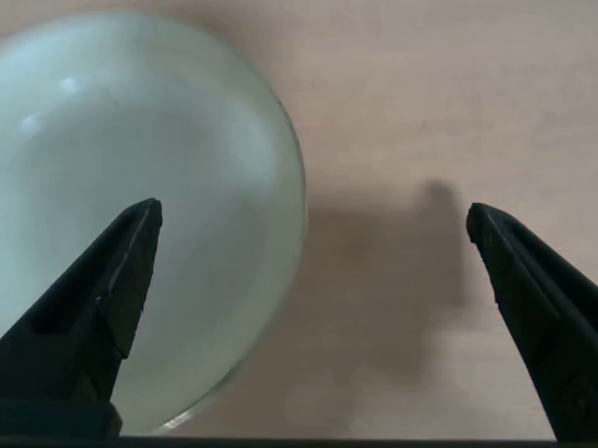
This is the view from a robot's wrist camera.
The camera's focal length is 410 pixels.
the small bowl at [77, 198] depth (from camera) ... 17 centimeters
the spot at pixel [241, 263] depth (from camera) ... 15 centimeters
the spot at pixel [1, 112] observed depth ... 17 centimeters
